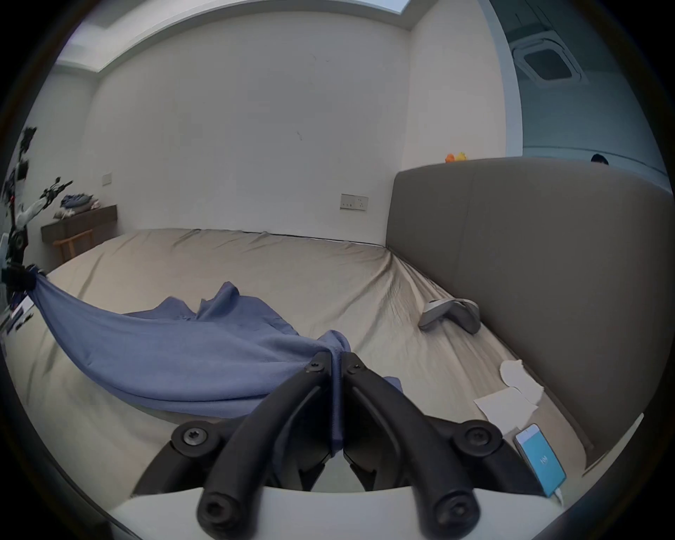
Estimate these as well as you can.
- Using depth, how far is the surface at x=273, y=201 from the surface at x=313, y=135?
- 19.0 inches
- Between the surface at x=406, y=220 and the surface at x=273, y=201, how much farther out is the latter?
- 6.5 inches
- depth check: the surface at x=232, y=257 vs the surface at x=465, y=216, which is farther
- the surface at x=232, y=257
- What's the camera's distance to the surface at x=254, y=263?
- 28.8 inches
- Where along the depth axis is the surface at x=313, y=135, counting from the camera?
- 40.5 inches
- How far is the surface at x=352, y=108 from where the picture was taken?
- 38.6 inches
